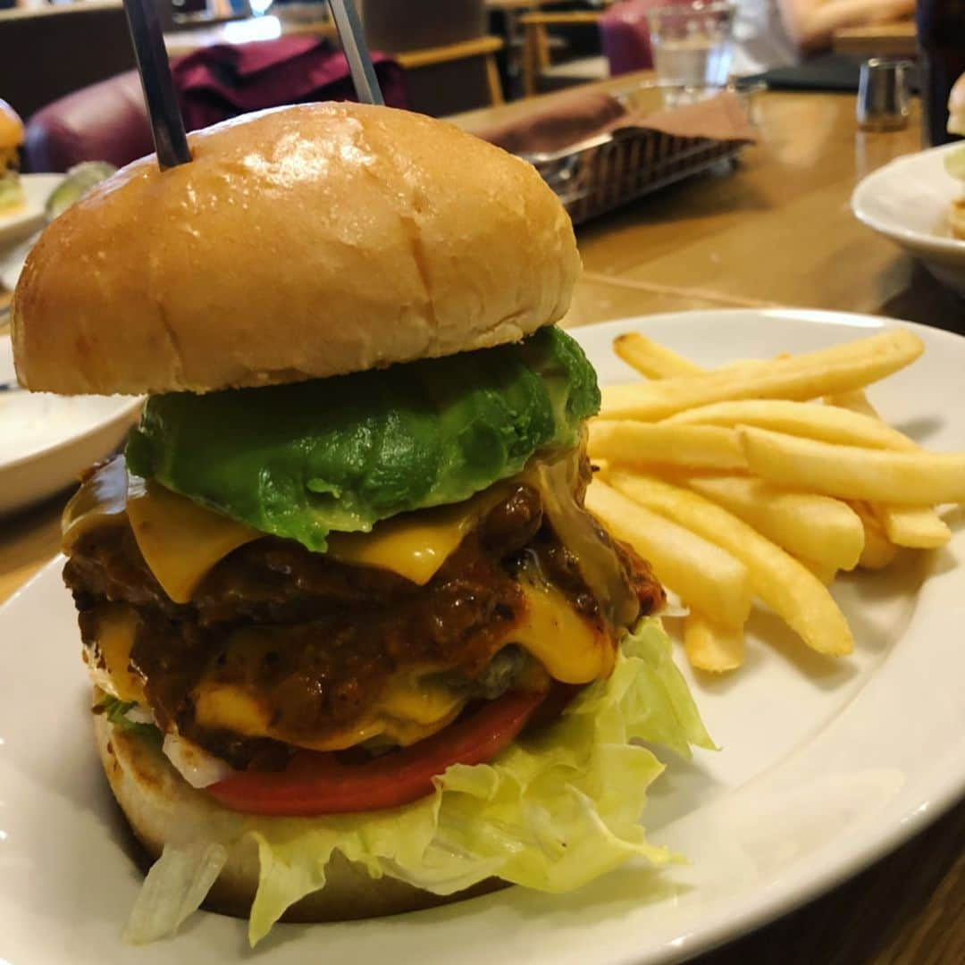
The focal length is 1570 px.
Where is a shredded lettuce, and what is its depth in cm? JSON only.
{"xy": [482, 806], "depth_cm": 30.4}
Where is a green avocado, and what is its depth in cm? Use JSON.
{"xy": [365, 435], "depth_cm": 29.2}
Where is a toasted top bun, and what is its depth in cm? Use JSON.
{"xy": [293, 257], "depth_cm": 28.3}
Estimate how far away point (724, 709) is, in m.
0.350
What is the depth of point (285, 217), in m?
0.285
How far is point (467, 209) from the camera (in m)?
0.297
